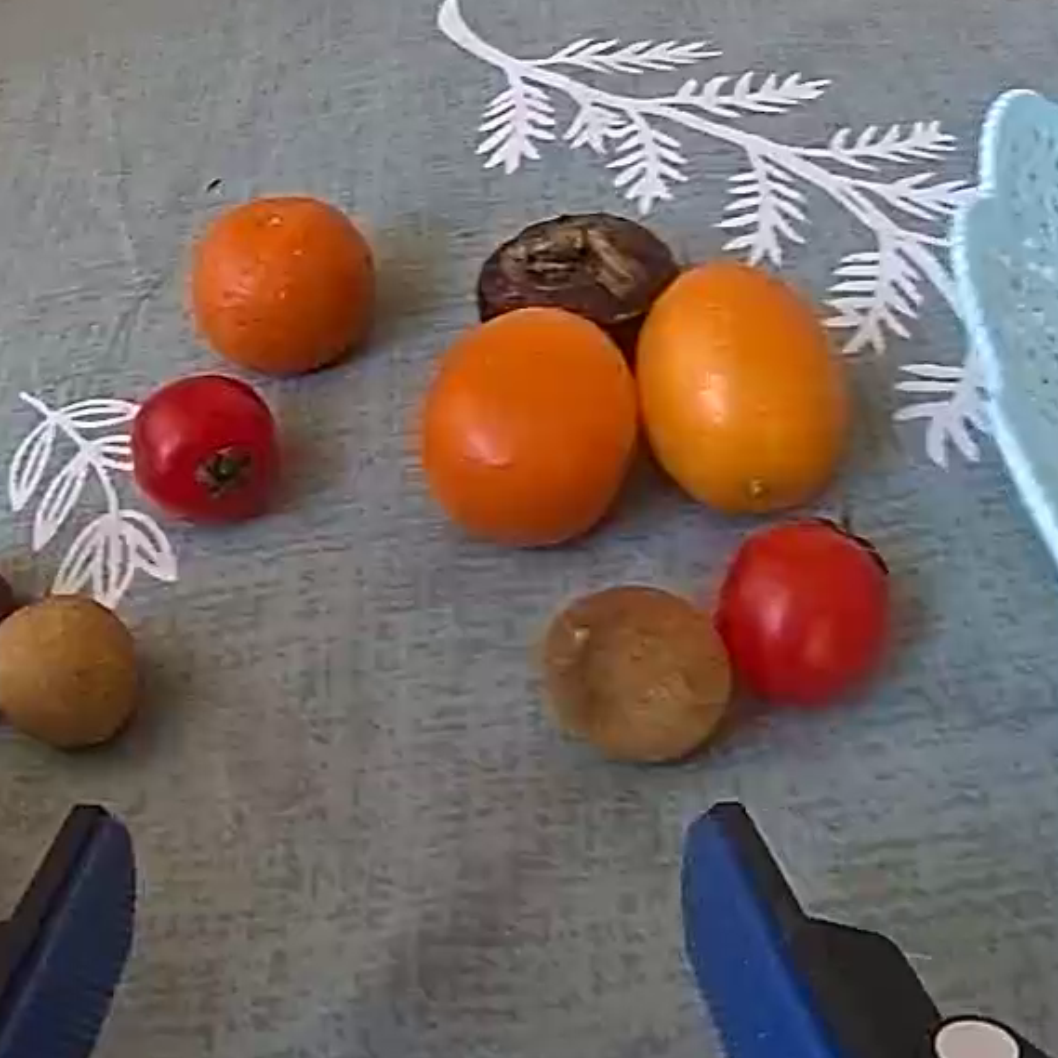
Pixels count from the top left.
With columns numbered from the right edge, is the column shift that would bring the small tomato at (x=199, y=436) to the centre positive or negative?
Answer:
Negative
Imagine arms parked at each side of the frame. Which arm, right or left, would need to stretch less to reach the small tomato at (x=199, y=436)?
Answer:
Left
